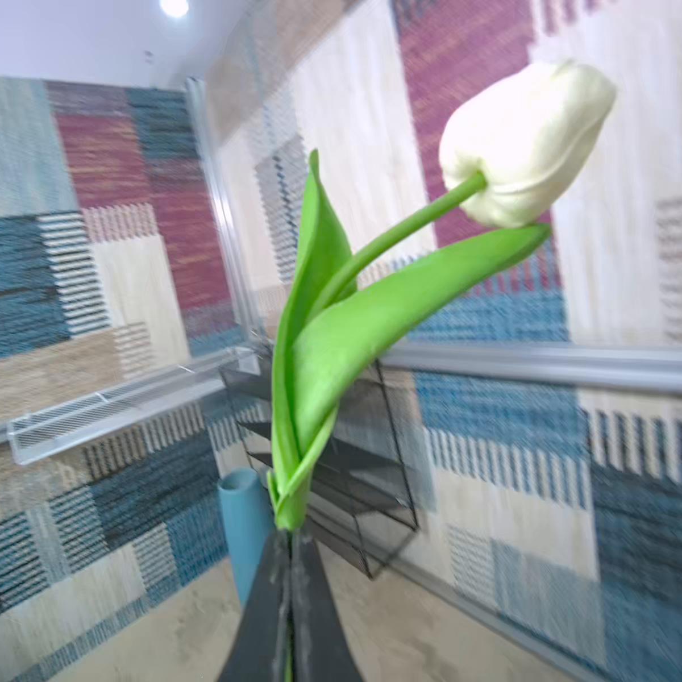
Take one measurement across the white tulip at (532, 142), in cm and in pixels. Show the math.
Physical size ≈ 3.3 cm
Opposite edges: (481, 92), (572, 180)
Size in the image = √((572 - 481)² + (180 - 92)²) = 127 px
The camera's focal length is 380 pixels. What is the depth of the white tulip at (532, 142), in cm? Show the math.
Distance = focal length · physical size / size in the image = 380 · 3.3 / 127 = 9.9 cm
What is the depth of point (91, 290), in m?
0.73
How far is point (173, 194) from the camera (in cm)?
82.6
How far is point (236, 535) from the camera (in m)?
0.63
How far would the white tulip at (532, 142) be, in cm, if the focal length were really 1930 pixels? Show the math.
Distance = focal length · physical size / size in the image = 1930 · 3.3 / 127 = 50.1 cm
